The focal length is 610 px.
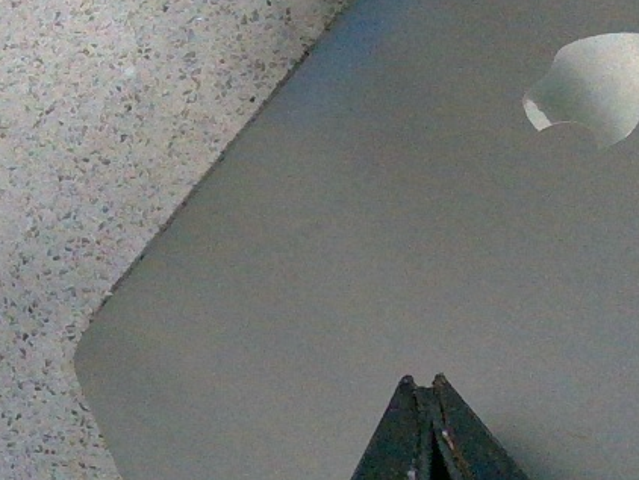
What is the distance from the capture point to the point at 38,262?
0.718 ft

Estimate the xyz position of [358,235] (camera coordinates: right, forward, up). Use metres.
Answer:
(0.012, 0.188, 0.001)

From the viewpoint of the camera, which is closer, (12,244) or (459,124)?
(459,124)

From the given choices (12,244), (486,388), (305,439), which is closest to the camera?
(486,388)

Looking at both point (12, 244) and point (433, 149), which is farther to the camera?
point (12, 244)

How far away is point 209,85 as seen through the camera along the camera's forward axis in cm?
21.9

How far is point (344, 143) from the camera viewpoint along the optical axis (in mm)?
199

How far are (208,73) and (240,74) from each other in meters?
0.01

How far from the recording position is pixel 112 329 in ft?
0.67

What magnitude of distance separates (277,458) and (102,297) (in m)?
0.08

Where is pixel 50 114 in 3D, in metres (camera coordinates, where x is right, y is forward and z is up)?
(-0.099, 0.231, 0.046)

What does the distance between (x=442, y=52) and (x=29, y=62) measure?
15.5 centimetres

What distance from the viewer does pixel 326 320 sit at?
18.4 centimetres

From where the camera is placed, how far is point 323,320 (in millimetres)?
184

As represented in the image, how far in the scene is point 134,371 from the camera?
0.20m

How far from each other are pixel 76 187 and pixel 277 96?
0.261ft

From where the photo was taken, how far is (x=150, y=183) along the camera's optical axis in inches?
8.51
